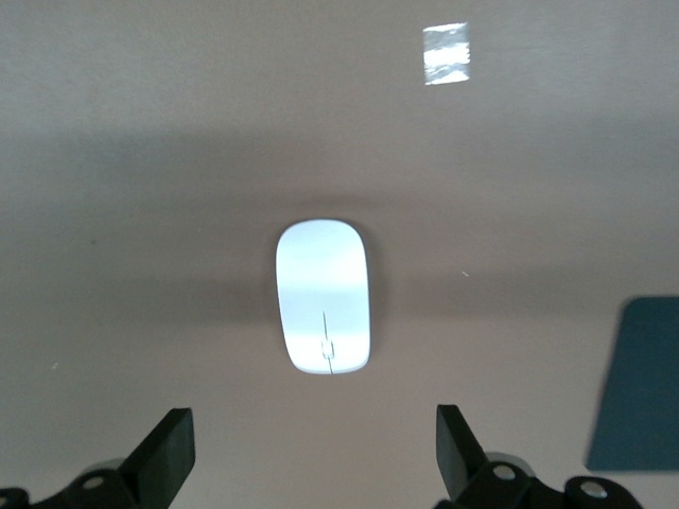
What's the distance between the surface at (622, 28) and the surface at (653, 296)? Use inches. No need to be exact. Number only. 7
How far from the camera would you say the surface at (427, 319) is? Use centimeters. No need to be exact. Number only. 29
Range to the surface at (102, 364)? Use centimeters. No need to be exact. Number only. 31
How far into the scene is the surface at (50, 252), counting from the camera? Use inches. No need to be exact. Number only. 11
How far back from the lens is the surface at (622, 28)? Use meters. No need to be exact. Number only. 0.23
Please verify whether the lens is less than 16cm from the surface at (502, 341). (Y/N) N
